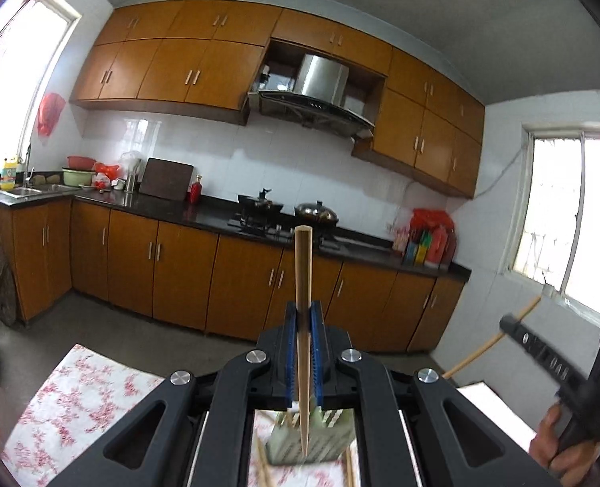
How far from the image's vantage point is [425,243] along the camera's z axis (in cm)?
199.2

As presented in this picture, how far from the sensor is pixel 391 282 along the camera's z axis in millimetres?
1597

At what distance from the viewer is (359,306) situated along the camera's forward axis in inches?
62.90

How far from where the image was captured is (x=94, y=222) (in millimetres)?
1179

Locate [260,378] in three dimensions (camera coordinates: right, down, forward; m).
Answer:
(-0.012, 0.042, 0.067)

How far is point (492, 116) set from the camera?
1.551m

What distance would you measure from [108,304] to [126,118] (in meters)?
1.569

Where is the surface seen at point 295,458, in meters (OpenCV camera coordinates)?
(-0.009, 0.346, 0.285)

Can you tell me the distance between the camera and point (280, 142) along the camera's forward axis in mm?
1831

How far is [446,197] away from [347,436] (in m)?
2.478

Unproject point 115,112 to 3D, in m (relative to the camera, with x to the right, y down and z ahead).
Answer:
(-1.676, -1.192, 1.515)

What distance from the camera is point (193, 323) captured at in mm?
1447

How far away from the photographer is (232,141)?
1.770 m

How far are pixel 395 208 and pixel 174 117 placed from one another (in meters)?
2.079

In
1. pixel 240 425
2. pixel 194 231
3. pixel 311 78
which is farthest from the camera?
pixel 311 78

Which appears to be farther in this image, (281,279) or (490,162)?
(490,162)

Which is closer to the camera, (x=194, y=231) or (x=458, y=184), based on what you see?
(x=194, y=231)

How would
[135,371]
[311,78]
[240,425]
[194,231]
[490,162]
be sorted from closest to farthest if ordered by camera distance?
[240,425] < [135,371] < [194,231] < [311,78] < [490,162]

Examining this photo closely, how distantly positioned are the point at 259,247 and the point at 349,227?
951mm

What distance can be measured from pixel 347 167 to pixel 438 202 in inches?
40.73

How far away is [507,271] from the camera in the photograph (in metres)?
1.394

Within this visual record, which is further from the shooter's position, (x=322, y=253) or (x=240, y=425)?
(x=322, y=253)

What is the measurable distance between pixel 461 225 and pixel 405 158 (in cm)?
90.4
